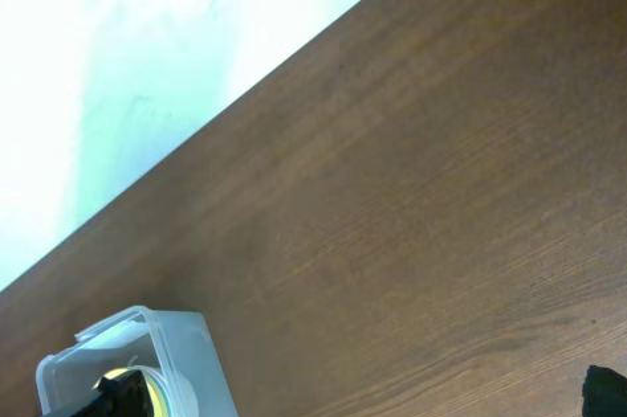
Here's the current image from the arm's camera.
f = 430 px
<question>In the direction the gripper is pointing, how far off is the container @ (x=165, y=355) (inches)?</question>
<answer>About 11 inches, forward only.</answer>
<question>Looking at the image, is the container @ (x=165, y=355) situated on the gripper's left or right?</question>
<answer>Left, that's it.</answer>
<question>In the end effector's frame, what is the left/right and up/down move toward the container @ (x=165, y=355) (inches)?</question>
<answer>It's 8 inches to the left and 9 inches down.</answer>
